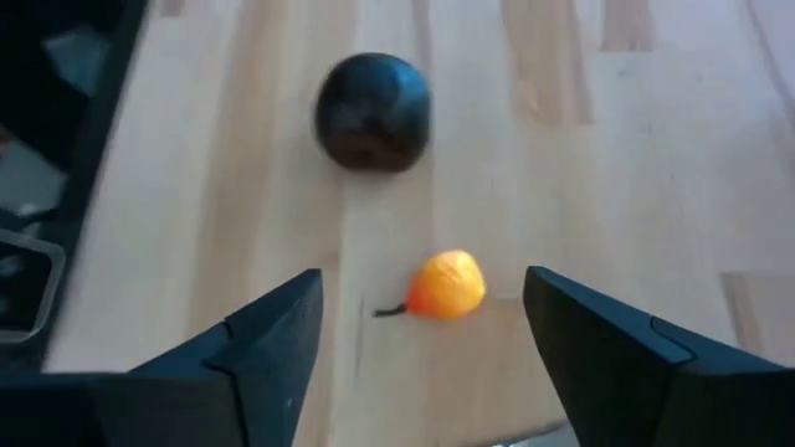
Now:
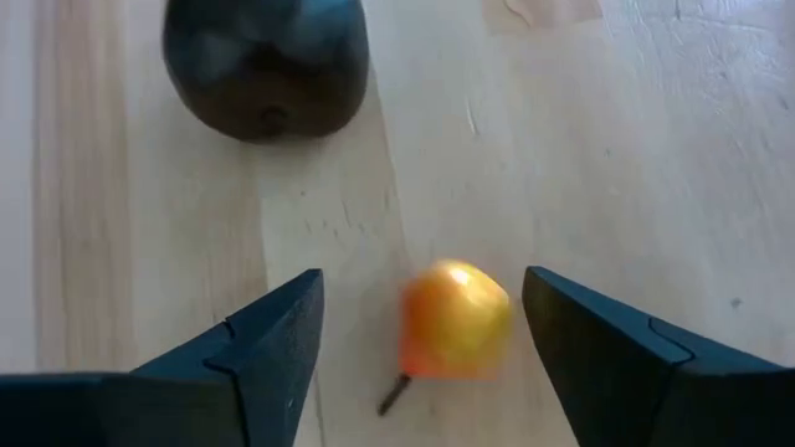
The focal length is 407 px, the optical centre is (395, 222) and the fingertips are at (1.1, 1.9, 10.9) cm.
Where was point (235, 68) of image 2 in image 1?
[353, 128]
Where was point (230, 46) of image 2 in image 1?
[353, 115]
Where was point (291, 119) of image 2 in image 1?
[375, 159]
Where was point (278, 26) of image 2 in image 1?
[383, 109]
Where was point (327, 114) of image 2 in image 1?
[397, 160]
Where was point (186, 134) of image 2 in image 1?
[306, 159]
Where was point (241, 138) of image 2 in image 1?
[347, 167]
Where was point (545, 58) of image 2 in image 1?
[548, 146]
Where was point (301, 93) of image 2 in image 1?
[386, 146]
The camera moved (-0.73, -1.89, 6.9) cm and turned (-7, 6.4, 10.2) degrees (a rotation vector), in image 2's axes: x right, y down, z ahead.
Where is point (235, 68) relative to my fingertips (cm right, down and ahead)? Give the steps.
Same point in image 1: (353, 128)
Lens distortion: small
With the camera's turn undone = (353, 128) rotated by (7, -6.4, -10.2) degrees = (282, 85)
Parallax in x = 282 - 235 = 47 px
Pixels from centre = 282 - 395 = -113 px
Depth = (focal length × move right - pixels from centre × move ahead) / parallax = (407 × (-0.73) - (-113) × 6.9) / 47 = (-297.11 - (-779.7)) / 47 = 482.59 / 47 = 10.3 cm
Right of the camera = (x - centre x) × depth / focal length = (235 - 395) × 10.3 / 407 = -4.0 cm
Down from the camera = (y - centre y) × depth / focal length = (68 - 222) × 10.3 / 407 = -3.9 cm
From the fingertips = (right, down, depth) - fingertips = (-4.0, -3.9, 10.3) - (1.1, 1.9, 10.9) = (-5.1, -5.8, -0.6) cm
Would the fingertips close on that exact spot? no
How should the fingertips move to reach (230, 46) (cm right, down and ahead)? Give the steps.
Same point in image 1: (353, 115)
Lens distortion: small
With the camera's turn undone = (353, 115) rotated by (7, -6.4, -10.2) degrees = (280, 71)
Parallax in x = 280 - 230 = 50 px
Pixels from centre = 280 - 395 = -115 px
Depth = (focal length × move right - pixels from centre × move ahead) / parallax = (407 × (-0.73) - (-115) × 6.9) / 50 = (-297.11 - (-793.5)) / 50 = 496.39 / 50 = 9.9 cm
Right of the camera = (x - centre x) × depth / focal length = (230 - 395) × 9.9 / 407 = -4.0 cm
Down from the camera = (y - centre y) × depth / focal length = (46 - 222) × 9.9 / 407 = -4.3 cm
From the fingertips = (right, down, depth) - fingertips = (-4.0, -4.3, 9.9) - (1.1, 1.9, 10.9) = (-5.1, -6.2, -1.0) cm
Would the fingertips close on that exact spot? no
